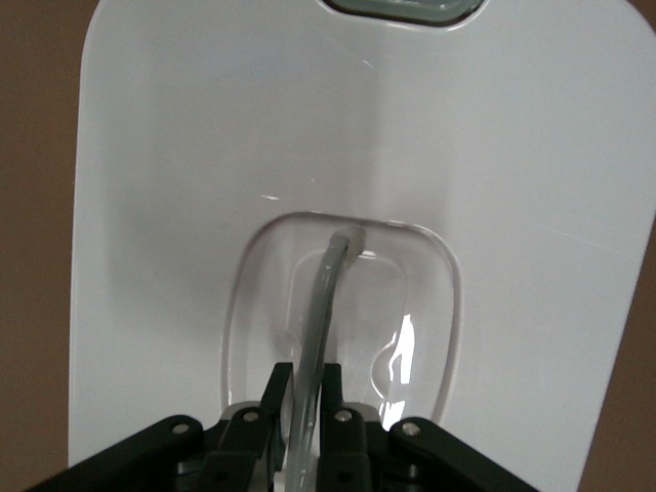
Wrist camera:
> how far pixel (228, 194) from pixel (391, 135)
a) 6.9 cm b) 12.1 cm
a
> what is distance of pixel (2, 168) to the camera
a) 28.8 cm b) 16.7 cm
b
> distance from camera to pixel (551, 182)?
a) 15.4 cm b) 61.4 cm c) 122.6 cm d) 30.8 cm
a
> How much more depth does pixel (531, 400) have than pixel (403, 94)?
2.5 cm.
